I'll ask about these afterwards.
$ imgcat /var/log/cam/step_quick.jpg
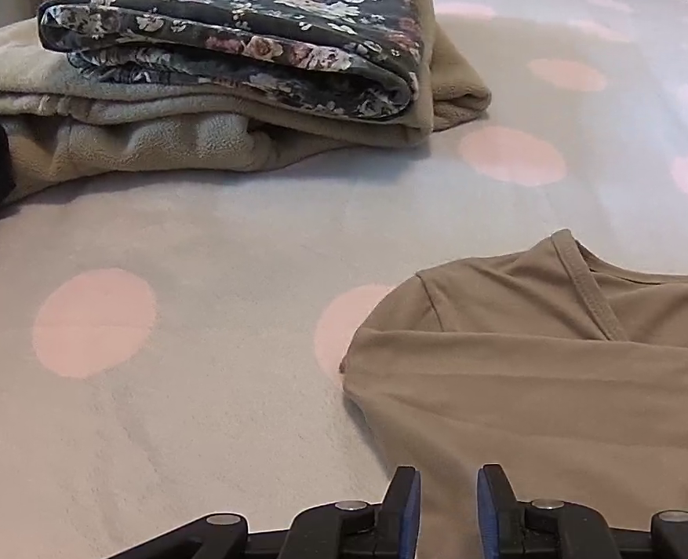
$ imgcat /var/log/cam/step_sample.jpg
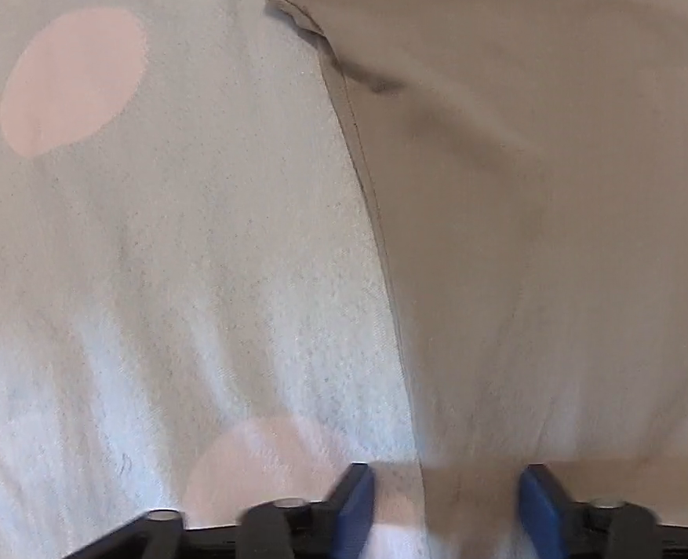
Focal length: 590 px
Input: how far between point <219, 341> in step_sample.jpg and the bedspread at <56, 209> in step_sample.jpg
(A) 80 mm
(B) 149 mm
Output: A
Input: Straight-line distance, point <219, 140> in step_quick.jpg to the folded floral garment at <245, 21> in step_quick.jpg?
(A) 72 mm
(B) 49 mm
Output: A
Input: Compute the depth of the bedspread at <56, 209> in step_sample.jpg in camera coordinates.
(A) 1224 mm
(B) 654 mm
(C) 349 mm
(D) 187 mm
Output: D
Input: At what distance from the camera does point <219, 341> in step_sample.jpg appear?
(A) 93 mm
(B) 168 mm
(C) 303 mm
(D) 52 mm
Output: B
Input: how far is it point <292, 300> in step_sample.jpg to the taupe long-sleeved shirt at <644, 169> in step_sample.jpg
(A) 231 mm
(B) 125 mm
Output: B
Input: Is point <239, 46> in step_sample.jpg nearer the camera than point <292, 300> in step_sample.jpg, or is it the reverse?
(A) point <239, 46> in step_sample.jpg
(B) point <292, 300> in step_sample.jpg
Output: B
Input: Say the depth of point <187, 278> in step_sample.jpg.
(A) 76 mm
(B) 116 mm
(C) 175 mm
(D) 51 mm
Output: C
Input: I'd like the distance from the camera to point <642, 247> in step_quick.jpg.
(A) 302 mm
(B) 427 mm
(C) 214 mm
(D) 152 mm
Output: A
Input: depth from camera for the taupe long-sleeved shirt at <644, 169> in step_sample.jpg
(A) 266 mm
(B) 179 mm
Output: B
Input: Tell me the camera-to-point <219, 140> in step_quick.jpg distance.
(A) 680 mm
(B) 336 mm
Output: B
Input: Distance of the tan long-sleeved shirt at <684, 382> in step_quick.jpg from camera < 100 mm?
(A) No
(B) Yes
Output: A
